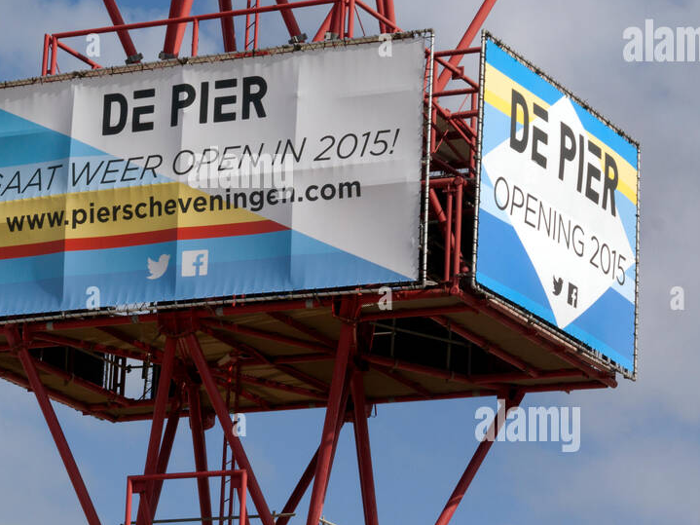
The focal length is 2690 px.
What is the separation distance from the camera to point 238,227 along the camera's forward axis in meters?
63.3

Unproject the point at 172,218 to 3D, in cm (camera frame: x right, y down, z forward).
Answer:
(-422, -104, 6394)

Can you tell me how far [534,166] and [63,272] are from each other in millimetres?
11636

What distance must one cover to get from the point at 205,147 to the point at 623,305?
11.8 meters

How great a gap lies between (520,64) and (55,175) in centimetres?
1166

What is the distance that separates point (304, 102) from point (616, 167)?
961 cm

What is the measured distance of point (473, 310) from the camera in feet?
206

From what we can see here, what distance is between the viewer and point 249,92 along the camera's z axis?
210ft

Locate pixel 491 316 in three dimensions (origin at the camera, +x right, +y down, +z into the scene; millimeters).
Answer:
(3305, 1253, 63185)

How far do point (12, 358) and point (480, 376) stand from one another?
12.1 meters

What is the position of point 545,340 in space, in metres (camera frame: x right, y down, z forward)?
(4.71, 1.87, 64.97)

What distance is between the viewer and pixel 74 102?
65.8 meters

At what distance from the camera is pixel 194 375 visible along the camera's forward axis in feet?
225

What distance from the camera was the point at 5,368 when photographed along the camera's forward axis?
7056 centimetres

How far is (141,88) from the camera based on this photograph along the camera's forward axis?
65.2 m

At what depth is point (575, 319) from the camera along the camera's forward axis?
6594 cm

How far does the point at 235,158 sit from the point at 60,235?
4.83 metres

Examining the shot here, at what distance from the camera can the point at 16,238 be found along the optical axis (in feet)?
216
